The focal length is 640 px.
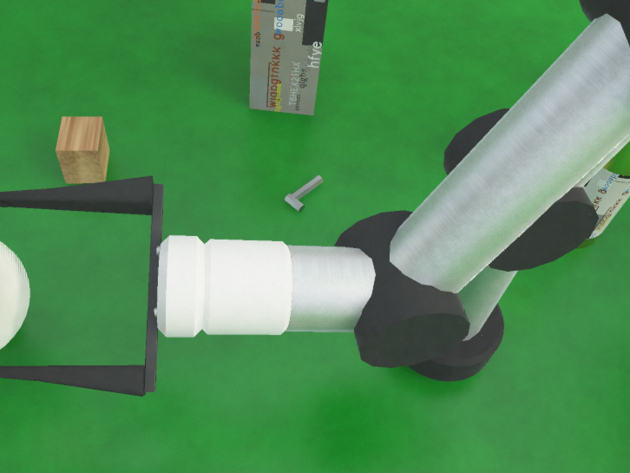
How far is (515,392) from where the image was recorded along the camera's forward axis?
508mm

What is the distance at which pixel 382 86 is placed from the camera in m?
0.712

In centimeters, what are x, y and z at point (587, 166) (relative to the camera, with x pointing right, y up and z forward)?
(13.5, 3.5, 32.0)

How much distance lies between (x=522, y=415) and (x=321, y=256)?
23.6cm

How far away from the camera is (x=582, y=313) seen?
1.834ft

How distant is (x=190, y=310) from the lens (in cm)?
34.7

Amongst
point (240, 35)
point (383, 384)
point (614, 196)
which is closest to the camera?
point (383, 384)

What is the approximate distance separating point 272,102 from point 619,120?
413 mm

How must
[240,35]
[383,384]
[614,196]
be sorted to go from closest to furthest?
[383,384] → [614,196] → [240,35]

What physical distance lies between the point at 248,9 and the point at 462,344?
49.2cm

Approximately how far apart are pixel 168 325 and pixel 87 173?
282 millimetres

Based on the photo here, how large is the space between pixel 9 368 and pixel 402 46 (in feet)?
1.893

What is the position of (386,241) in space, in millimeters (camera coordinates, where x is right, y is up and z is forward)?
(42, -3, 379)

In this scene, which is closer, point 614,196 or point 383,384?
point 383,384

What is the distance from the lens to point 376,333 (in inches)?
14.08

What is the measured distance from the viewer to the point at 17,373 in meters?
0.337

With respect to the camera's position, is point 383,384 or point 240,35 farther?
point 240,35

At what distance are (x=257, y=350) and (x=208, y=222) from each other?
13.3 centimetres

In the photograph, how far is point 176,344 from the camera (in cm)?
50.3

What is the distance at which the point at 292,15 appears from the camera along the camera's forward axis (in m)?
0.577

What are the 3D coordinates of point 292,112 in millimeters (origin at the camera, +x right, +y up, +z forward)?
(-24, 129, 670)

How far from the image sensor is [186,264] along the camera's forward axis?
0.348 meters
